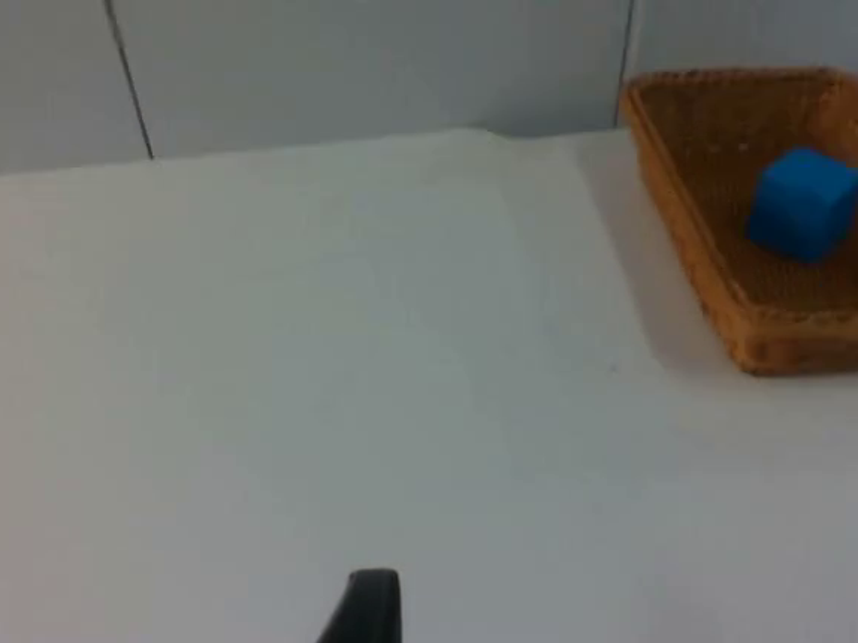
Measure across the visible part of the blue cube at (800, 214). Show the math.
True size ≈ 6.9 cm
Edge pixels: (786, 256), (821, 154)
Apparent size = sqrt((821 - 786)^2 + (256 - 154)^2) = 108 px
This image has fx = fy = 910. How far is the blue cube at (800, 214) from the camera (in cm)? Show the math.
Distance from the camera = focal length * true size / apparent size = 910 * 6.9 / 108 = 58.1 cm
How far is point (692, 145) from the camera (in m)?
0.725
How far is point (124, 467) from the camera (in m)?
0.531
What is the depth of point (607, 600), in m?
0.458
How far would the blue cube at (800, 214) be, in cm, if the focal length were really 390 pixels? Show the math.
Distance from the camera = focal length * true size / apparent size = 390 * 6.9 / 108 = 24.9 cm
